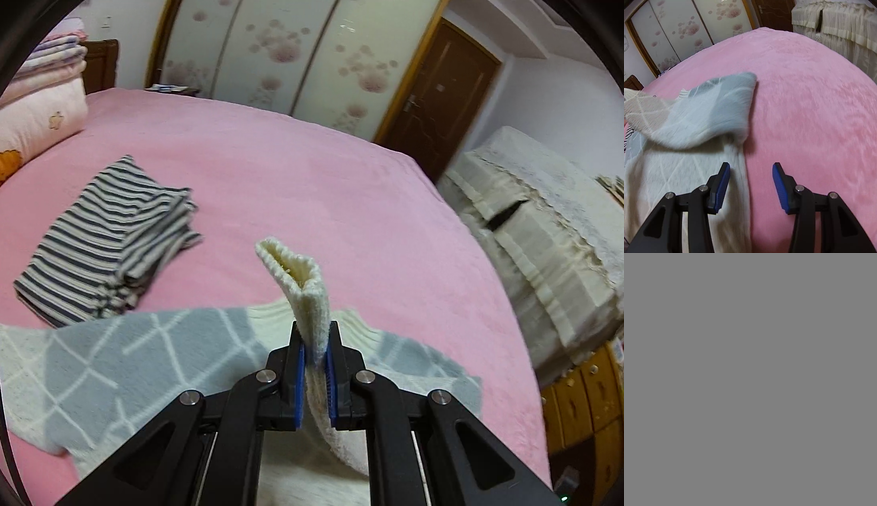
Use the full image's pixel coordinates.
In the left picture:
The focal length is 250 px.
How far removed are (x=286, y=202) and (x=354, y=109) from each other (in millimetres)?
1656

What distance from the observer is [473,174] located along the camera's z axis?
4.540ft

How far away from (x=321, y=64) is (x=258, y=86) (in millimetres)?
518

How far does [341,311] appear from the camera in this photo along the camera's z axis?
1.074ft

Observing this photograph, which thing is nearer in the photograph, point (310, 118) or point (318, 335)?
point (318, 335)

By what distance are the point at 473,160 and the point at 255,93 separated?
5.696 ft

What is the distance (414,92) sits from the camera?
2.046m

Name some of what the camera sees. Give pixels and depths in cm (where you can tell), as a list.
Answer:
- fuzzy sweater [152,356]: 19.4 cm
- wooden cabinet [584,388]
- folded black-and-white striped garment [108,244]: 25.4 cm

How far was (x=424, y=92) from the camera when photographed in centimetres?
202.3

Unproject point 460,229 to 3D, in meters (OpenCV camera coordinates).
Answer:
(0.502, -0.087, 0.732)

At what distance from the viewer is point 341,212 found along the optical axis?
21.58 inches

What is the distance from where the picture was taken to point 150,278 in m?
0.269

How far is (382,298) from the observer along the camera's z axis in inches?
14.93

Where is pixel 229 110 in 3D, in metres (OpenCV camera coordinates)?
(-0.402, -0.712, 1.024)

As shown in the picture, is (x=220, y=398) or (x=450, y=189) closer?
(x=220, y=398)

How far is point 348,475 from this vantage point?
169mm

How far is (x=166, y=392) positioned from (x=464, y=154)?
2095 mm

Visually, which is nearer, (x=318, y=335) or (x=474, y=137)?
(x=318, y=335)
